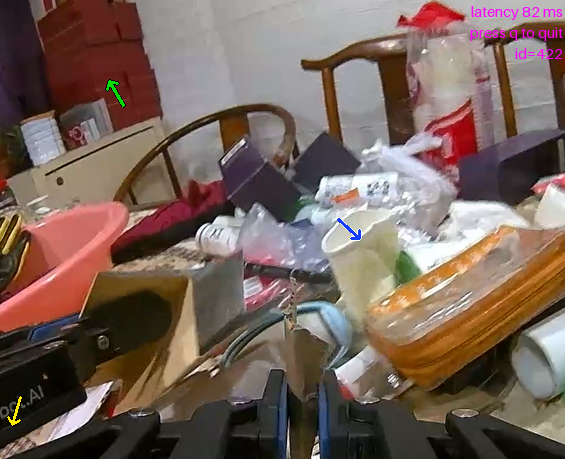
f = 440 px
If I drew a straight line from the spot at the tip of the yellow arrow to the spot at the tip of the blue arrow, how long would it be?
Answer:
approx. 22.3 cm
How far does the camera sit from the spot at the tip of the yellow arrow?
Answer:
approx. 9.6 cm
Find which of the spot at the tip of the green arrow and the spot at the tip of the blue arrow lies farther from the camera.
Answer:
the spot at the tip of the green arrow
